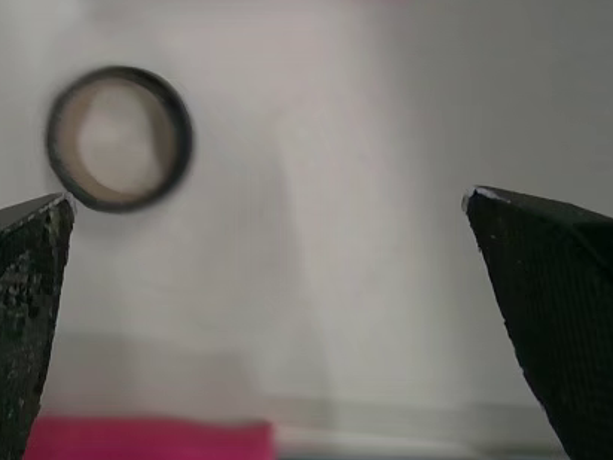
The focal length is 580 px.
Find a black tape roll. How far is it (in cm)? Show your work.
Location: (164, 106)
Opposite edges: (59, 179), (181, 98)
Apparent size = √((181 − 59)² + (179 − 98)²) = 146 px
Actual size ≈ 4.3 cm
Depth = focal length × actual size ÷ apparent size = 580 × 4.3 ÷ 146 = 17.1 cm
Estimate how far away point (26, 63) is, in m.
0.169
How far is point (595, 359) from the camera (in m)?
0.070
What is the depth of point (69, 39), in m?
0.165
